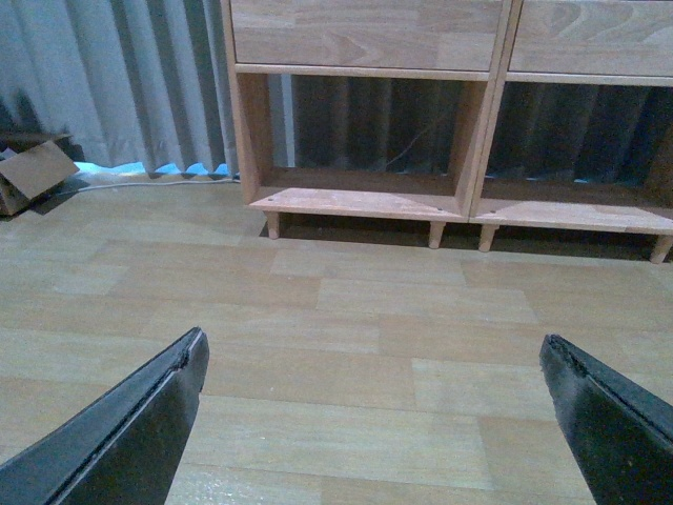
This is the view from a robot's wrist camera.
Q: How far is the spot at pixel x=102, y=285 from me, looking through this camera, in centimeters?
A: The spot at pixel x=102, y=285 is at a depth of 100.9 cm.
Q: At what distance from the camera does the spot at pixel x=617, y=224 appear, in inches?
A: From the viewpoint of this photo, the spot at pixel x=617, y=224 is 43.2 in away.
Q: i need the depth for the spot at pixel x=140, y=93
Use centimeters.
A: The spot at pixel x=140, y=93 has a depth from the camera of 137.2 cm.
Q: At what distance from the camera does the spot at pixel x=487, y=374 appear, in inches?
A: Along the camera's viewing axis, the spot at pixel x=487, y=374 is 30.9 in out.
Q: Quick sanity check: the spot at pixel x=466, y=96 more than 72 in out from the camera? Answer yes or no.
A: no
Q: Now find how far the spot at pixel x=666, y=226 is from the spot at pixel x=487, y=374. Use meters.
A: The spot at pixel x=487, y=374 and the spot at pixel x=666, y=226 are 0.721 m apart.
